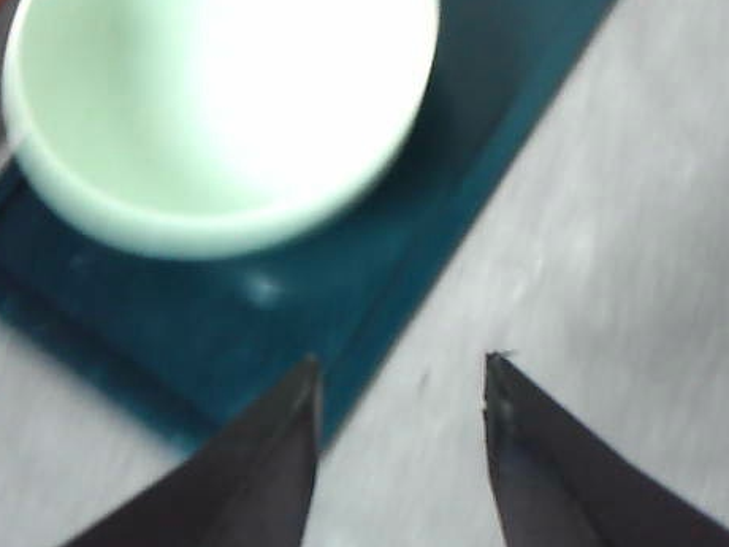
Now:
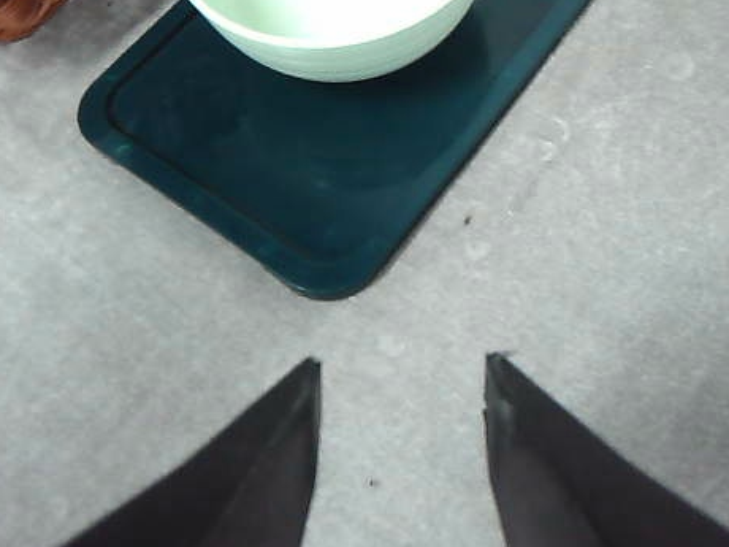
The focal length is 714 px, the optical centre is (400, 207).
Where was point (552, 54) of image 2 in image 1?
[522, 150]
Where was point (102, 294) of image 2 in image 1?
[2, 488]
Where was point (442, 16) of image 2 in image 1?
[372, 165]
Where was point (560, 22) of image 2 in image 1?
[531, 110]
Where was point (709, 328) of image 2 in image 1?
hidden
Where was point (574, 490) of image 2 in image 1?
on the gripper
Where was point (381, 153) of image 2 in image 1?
[317, 295]
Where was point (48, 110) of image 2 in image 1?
out of view
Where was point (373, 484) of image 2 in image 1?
out of view
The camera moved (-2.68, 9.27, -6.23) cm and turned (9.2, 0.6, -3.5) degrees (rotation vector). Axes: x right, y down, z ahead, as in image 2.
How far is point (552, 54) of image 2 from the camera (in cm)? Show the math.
In image 1: (522, 150)
Lens distortion: small
With the camera's turn undone = (522, 150) rotated by (-9.2, -0.6, 3.5) degrees = (514, 272)
Shift in y = 272 - 54 = 218 px
Pixels from centre = 272 - 207 = 65 px
Depth = (focal length × move down - pixels from centre × move ahead) / shift = (714 × 9.27 - 65 × (-6.23)) / 218 = (6618.78 - (-404.95)) / 218 = 7023.73 / 218 = 32.2 cm
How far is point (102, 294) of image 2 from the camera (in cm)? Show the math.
In image 1: (2, 488)
Lens distortion: small
With the camera's turn undone = (2, 488) rotated by (-9.2, -0.6, 3.5) degrees = (-61, 605)
Shift in y = 605 - 294 = 311 px
Pixels from centre = 605 - 207 = 398 px
Depth = (focal length × move down - pixels from centre × move ahead) / shift = (714 × 9.27 - 398 × (-6.23)) / 311 = (6618.78 - (-2479.54)) / 311 = 9098.32 / 311 = 29.3 cm
